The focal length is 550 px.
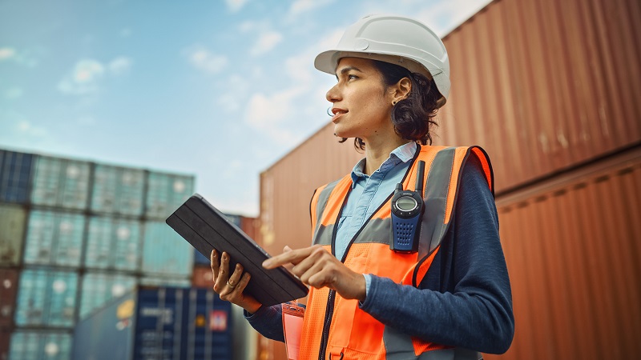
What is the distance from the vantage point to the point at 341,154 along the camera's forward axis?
30.2 feet

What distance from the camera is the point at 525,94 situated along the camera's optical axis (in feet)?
21.3

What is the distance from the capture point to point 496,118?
22.1 ft

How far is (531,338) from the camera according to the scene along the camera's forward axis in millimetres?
5703

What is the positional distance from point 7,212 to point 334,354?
780 inches

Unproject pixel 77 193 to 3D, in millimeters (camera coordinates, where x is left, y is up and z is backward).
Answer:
(8471, -461, -19297)

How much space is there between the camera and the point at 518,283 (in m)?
5.99

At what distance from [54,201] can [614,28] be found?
17977 mm

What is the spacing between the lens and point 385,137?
2062 mm

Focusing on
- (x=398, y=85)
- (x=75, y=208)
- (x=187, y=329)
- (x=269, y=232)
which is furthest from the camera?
(x=75, y=208)

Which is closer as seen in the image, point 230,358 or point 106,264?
point 230,358

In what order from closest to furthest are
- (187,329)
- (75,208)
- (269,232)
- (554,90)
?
1. (554,90)
2. (269,232)
3. (187,329)
4. (75,208)

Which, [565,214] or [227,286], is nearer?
[227,286]

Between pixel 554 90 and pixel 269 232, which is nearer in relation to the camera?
pixel 554 90

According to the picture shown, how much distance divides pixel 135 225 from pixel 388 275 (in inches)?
774

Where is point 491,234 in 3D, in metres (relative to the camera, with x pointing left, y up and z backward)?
(-0.50, -0.16, -1.63)

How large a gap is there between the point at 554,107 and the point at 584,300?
6.97ft

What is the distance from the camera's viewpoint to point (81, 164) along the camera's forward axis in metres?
19.9

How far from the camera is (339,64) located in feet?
6.94

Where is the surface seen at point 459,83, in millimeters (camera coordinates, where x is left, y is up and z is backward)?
(-1857, 1289, -7398)

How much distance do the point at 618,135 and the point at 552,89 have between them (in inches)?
38.9

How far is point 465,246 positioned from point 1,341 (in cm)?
1895

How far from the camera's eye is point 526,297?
5.86m
